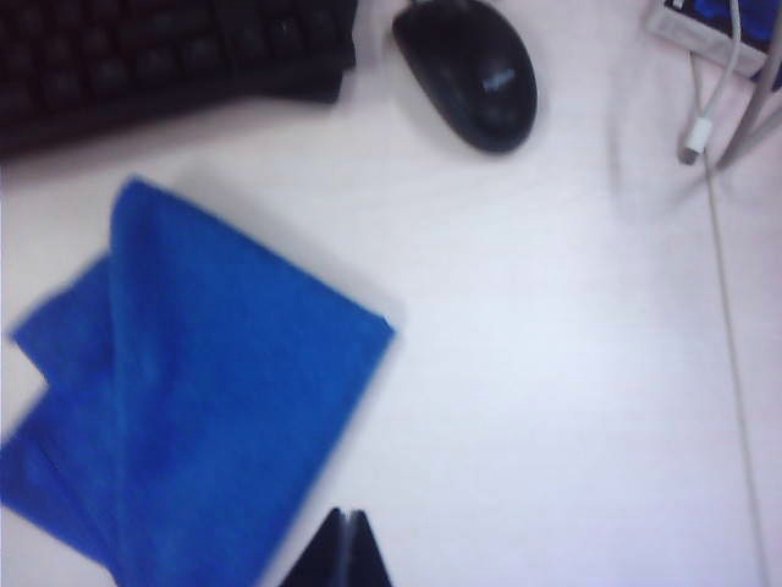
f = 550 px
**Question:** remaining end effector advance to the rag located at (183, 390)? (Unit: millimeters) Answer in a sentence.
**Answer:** In the pointing direction, the distance still to close between the jaws and the rag located at (183, 390) is 151 mm.

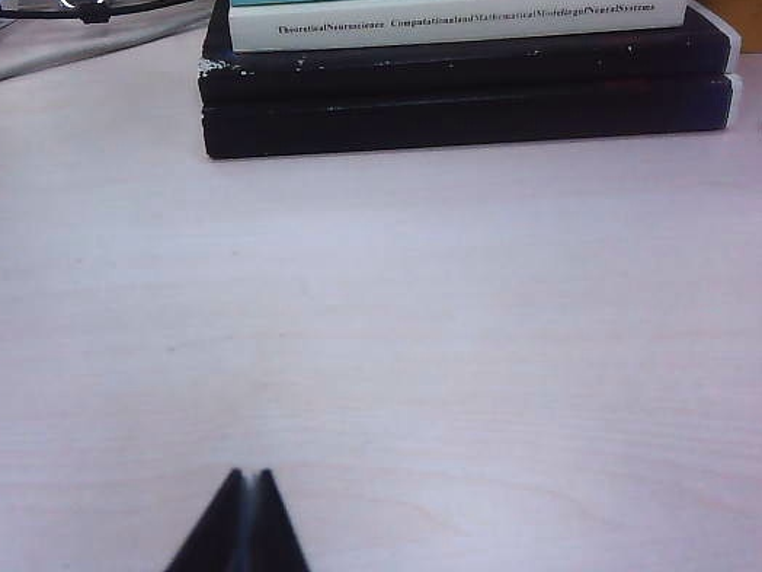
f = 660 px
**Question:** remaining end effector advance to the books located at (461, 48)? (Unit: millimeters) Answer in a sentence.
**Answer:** In the pointing direction, the distance still to close between the jaws and the books located at (461, 48) is 298 mm.

